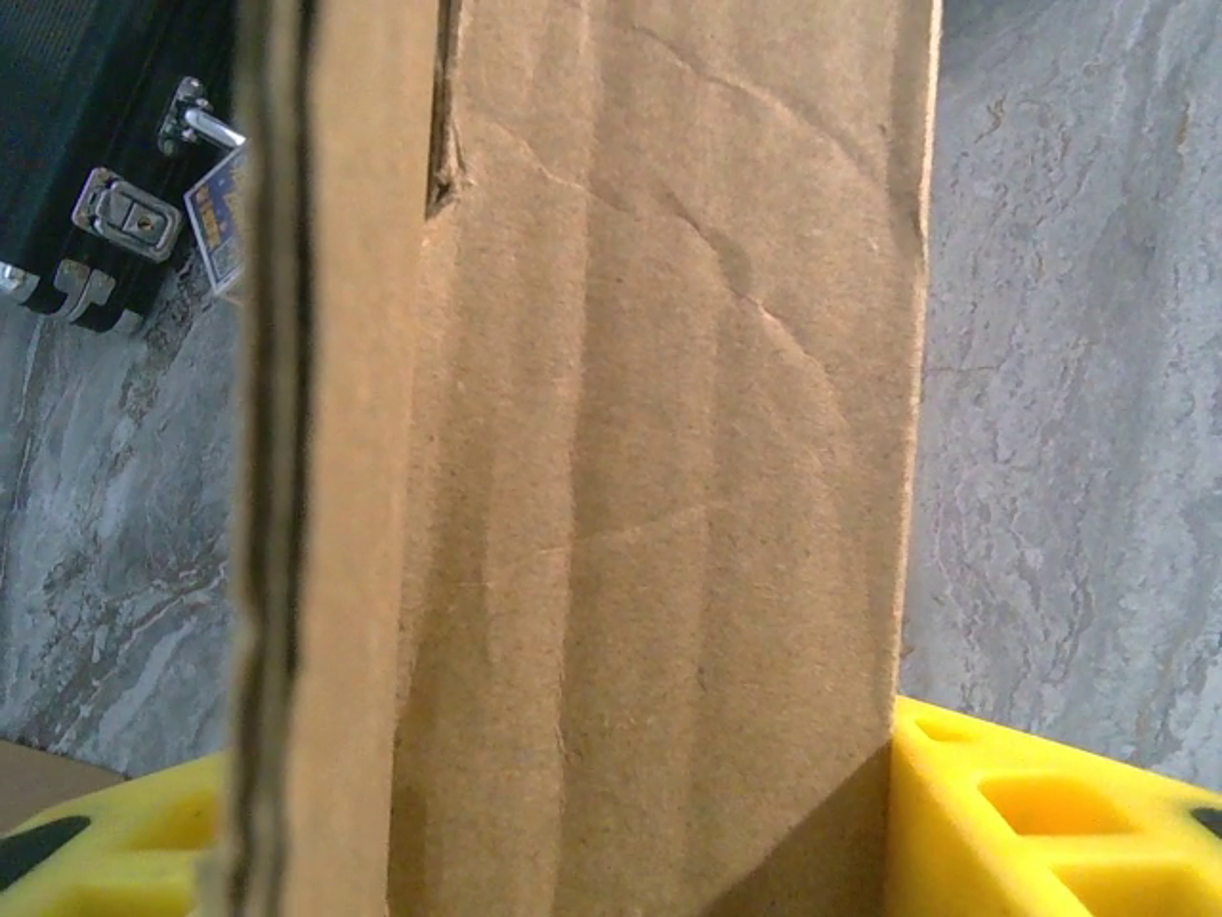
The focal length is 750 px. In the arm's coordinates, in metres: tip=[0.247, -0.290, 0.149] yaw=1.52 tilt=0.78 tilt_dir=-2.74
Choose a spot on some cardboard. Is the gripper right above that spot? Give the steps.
Cardboard: at (596, 463)
Going straight down, the gripper lands at: (630, 741)
Error right in the image ≈ 0.009 m (measured in the arm's xy plane; from this camera angle, the point appears left of the landing spot)
Error up in the image ≈ 0.029 m
Image right, in the arm's axes = (cos(yaw), sin(yaw)) = (cos(1.52), sin(1.52)) = (0.051, 0.999)
Image up, in the arm's axes = (-sin(yaw), cos(yaw)) = (-0.999, 0.051)
Move = error right × image right + error up × image up = 0.009 × (0.051, 0.999) + 0.029 × (-0.999, 0.051) = (-0.029, 0.010) m
Goal = tip + move = (0.247, -0.290) + (-0.029, 0.010) = (0.218, -0.280) m
Length of the move = √((-0.029)² + 0.010²) = 0.031 m
Lined up (within 0.02 m)? 0.031 ≥ 0.02, so no
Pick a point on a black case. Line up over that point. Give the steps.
Black case: at (96, 71)
Going straight down, the gripper lands at: (630, 741)
Error right in the image ≈ -0.257 m
Error up in the image ≈ 0.234 m
Image right, in the arm's axes = (cos(yaw), sin(yaw)) = (cos(1.52), sin(1.52)) = (0.051, 0.999)
Image up, in the arm's axes = (-sin(yaw), cos(yaw)) = (-0.999, 0.051)
Move = error right × image right + error up × image up = -0.257 × (0.051, 0.999) + 0.234 × (-0.999, 0.051) = (-0.247, -0.245) m
Goal = tip + move = (0.247, -0.290) + (-0.247, -0.245) = (0.000, -0.535) m
Length of the move = √((-0.247)² + (-0.245)²) = 0.348 m
Already lined up (within 0.02 m)? 0.348 ≥ 0.02, so no
